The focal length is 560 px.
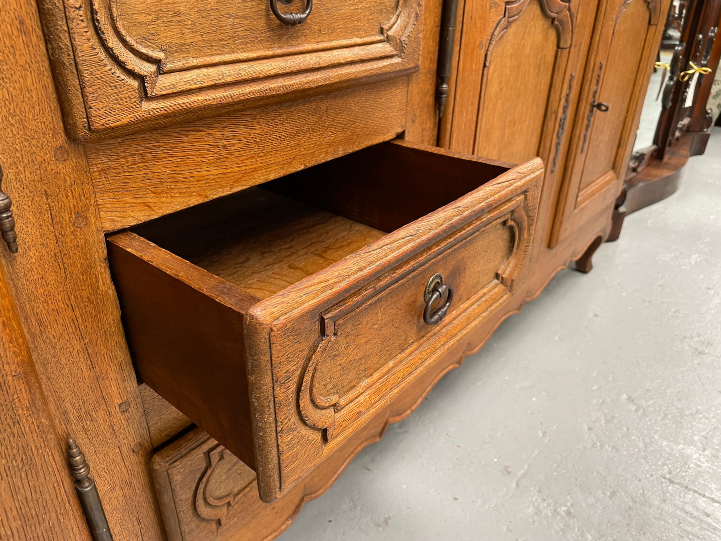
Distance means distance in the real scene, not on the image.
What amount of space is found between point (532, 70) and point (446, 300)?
68 cm

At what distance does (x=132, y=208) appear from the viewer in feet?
1.79

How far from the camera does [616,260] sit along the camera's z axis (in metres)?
2.07

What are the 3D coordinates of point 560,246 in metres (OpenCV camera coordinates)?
(0.59, -0.07, 1.63)

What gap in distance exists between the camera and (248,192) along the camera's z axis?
1.04 meters

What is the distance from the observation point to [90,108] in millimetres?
460

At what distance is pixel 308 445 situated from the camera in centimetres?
53

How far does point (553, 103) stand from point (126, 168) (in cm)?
101

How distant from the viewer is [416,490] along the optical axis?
1.16m

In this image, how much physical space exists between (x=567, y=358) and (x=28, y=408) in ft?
4.51

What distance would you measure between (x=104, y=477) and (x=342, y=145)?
50 cm

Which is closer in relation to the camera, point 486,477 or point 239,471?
point 239,471

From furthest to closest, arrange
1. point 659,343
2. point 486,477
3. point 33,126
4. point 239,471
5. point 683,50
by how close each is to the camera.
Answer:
point 683,50, point 659,343, point 486,477, point 239,471, point 33,126

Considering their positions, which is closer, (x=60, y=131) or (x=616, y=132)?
(x=60, y=131)

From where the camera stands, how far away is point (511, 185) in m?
0.68

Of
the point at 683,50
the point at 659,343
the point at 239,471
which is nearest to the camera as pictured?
the point at 239,471

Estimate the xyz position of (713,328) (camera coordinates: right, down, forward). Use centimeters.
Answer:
(108, 18, 169)

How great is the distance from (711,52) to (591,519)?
2.40 meters

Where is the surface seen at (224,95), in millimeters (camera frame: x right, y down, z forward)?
(-132, -170, 540)

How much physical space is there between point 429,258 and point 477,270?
0.16m

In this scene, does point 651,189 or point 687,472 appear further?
point 651,189

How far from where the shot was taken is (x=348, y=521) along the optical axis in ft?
3.60

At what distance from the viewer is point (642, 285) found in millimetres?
1912
